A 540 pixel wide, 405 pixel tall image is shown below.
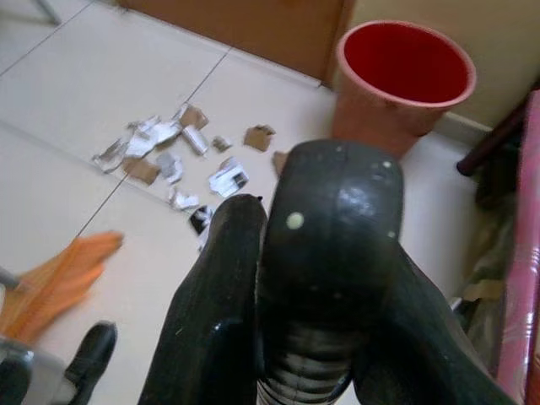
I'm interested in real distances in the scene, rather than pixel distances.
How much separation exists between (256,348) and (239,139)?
0.942 metres

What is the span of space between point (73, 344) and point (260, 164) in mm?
591

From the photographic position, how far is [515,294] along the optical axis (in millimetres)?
515

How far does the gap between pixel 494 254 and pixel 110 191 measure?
3.049 ft

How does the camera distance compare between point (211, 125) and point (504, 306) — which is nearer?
point (504, 306)

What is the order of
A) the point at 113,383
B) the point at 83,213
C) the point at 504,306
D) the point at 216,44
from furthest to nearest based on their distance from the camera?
the point at 216,44
the point at 83,213
the point at 113,383
the point at 504,306

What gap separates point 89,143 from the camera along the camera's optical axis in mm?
959

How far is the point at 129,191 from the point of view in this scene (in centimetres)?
89.6

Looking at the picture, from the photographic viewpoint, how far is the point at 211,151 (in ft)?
3.139

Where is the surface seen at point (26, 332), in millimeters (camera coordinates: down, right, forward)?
(270, -487, 689)

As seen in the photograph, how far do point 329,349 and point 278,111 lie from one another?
3.328ft

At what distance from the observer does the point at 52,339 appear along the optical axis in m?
0.713

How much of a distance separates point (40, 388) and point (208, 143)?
2.170 ft

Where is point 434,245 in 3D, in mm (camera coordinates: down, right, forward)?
(122, 406, 867)

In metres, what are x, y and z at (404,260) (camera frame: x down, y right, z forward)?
(0.013, 0.026, 0.069)

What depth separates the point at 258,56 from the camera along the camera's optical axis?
1131 millimetres

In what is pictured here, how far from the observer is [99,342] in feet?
2.252

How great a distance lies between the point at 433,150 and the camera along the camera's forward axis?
99.7cm

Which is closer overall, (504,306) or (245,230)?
(245,230)

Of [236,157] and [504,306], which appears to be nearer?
[504,306]

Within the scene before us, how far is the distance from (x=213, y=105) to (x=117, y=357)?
0.701m

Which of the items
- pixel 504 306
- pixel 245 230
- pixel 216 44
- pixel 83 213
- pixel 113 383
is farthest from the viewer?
pixel 216 44

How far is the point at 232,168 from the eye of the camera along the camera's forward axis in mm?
924
